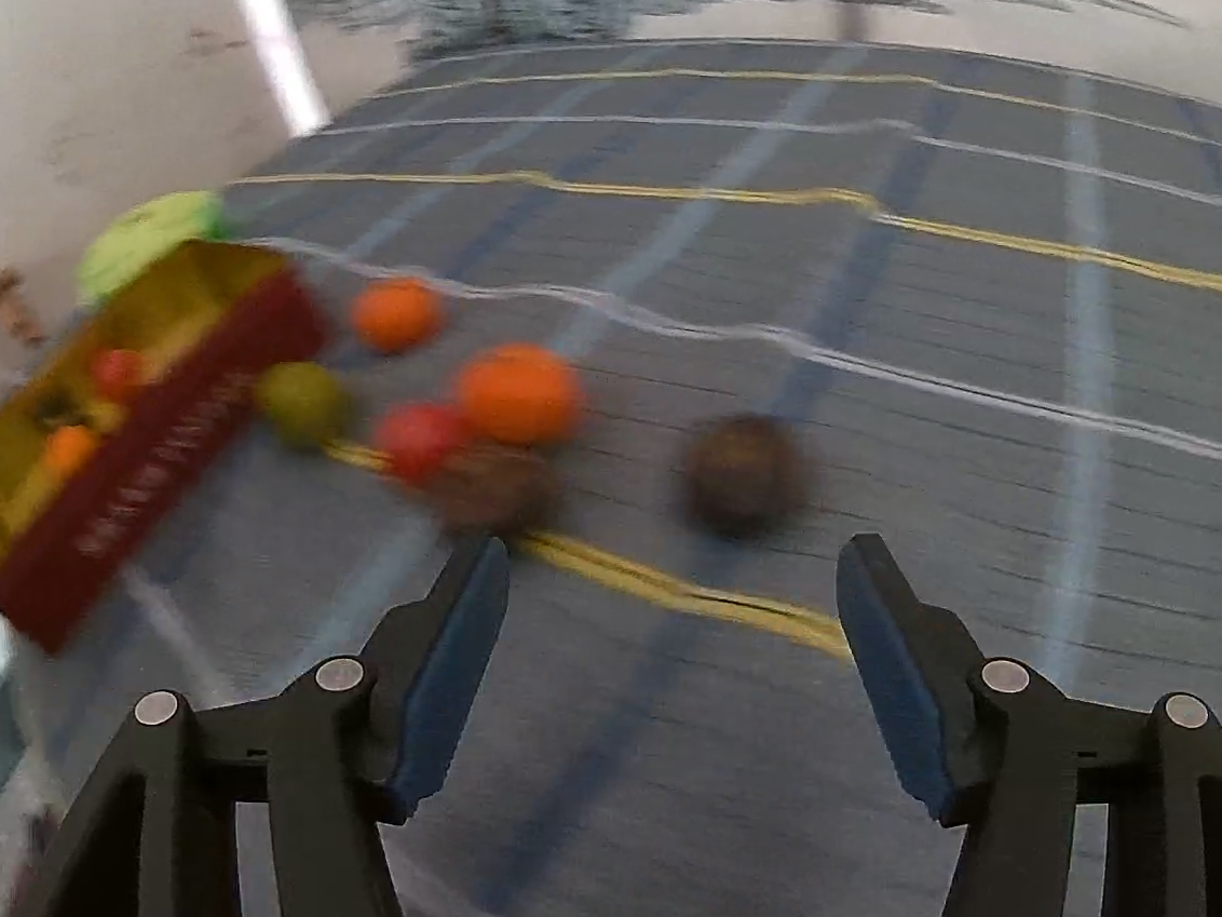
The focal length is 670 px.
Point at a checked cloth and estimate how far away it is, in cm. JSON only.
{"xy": [1045, 417], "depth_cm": 20.5}
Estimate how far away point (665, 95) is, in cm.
50.8
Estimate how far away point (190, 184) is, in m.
0.966
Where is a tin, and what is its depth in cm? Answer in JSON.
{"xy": [160, 439], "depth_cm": 23.1}
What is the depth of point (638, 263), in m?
0.316
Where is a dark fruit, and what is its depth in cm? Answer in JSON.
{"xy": [745, 473], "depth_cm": 18.6}
